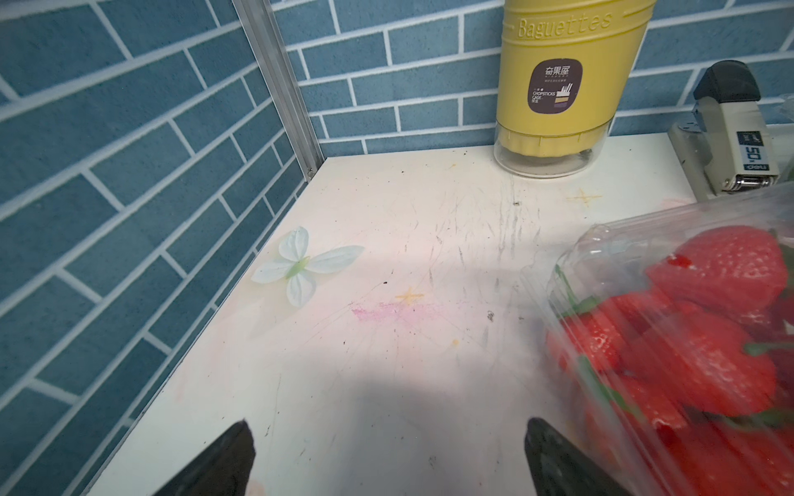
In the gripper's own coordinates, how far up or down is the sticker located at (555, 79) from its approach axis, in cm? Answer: up 11.3
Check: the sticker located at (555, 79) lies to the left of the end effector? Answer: no
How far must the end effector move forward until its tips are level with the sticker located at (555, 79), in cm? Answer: 20.7
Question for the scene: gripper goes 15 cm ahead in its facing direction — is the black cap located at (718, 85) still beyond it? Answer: yes
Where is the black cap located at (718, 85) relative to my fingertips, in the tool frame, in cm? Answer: right 28.4, up 11.0, forward 21.8
